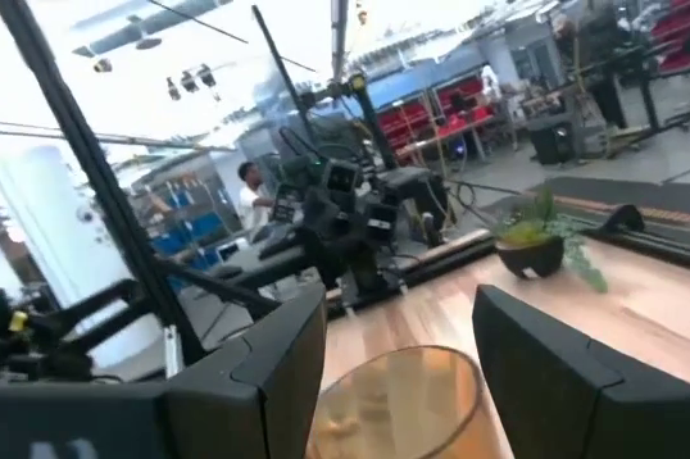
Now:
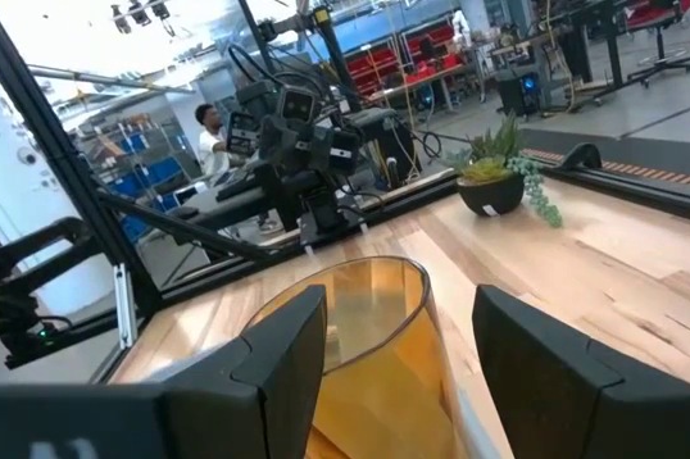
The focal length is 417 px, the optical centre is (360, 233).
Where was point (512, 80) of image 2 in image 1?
[544, 129]
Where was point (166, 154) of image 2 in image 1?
[208, 209]
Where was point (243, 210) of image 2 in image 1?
[283, 268]
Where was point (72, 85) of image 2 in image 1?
[127, 148]
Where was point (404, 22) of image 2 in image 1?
[434, 78]
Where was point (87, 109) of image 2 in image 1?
[139, 169]
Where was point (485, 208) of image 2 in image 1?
[525, 271]
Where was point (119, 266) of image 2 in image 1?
[170, 327]
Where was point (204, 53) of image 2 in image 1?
[246, 114]
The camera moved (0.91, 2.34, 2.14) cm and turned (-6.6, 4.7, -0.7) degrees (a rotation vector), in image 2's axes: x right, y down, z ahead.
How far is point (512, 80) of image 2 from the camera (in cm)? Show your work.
In image 1: (544, 129)
Lens distortion: small
Without the rotation = (544, 129) rotated by (6.6, -4.7, 0.7) degrees = (512, 83)
Disparity in y = 83 − 80 = 3 px, too small to triangulate
Depth by eye ≈ 474.9 cm
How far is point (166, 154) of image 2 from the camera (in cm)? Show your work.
In image 1: (208, 209)
Lens distortion: small
Without the rotation = (208, 209) rotated by (6.6, -4.7, 0.7) degrees = (166, 156)
Disparity in y = 156 − 154 = 2 px, too small to triangulate
Depth by eye ≈ 451.0 cm
